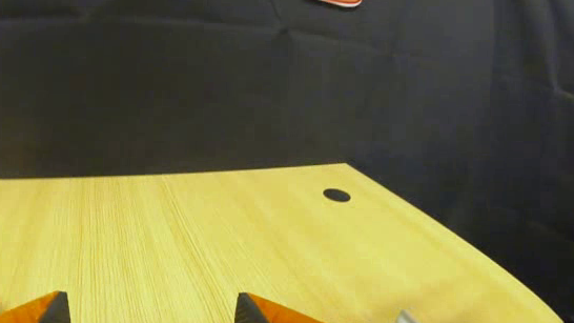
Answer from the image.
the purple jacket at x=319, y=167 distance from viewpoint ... not in the image
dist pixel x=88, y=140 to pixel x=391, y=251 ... 0.54 m
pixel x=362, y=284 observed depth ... 0.42 m
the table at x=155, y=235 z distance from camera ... 0.43 m
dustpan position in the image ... not in view
